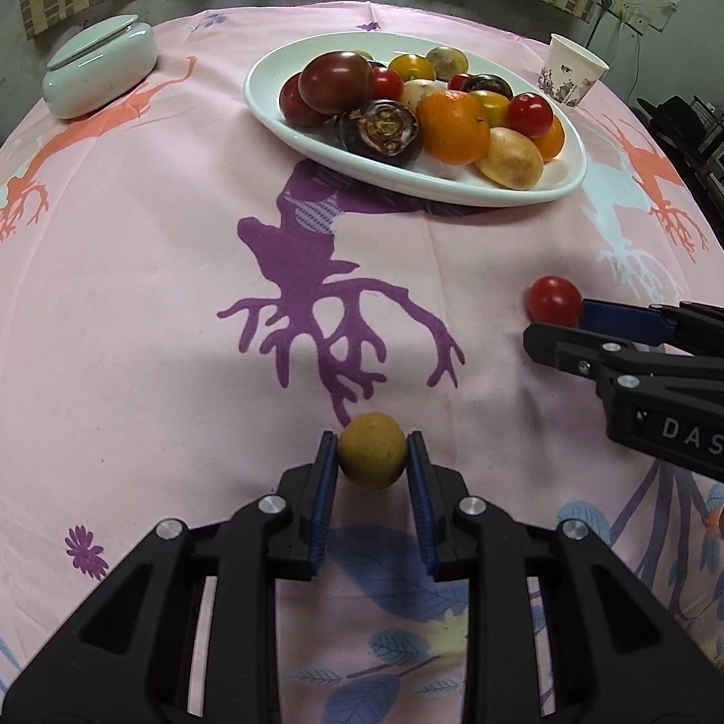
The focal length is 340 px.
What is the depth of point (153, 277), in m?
0.143
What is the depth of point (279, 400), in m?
0.136
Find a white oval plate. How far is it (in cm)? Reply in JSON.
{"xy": [430, 179], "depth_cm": 14.1}
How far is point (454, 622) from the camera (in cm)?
11.1
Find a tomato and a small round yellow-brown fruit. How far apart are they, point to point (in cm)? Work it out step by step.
Tomato: at (529, 114), depth ~ 15.5 cm
Small round yellow-brown fruit: at (371, 448), depth ~ 11.0 cm
Offset in the image plane ~ 20.3 cm
Depth offset = 15.5 - 11.0 = 4.5 cm
Straight-line distance = sqrt(offset in the image plane**2 + depth offset**2) = sqrt(20.3**2 + 4.5**2) = 20.8 cm
